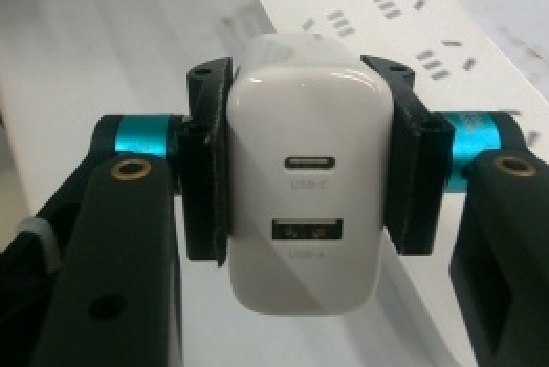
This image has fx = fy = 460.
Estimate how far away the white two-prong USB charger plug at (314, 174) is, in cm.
9.6
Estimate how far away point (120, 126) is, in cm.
9.2
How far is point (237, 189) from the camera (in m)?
0.097
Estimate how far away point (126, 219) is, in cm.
6.4
